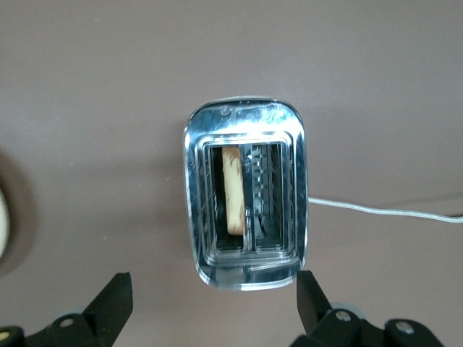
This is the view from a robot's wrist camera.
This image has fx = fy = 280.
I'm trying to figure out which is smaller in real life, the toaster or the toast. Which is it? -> the toast
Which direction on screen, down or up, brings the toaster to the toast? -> up
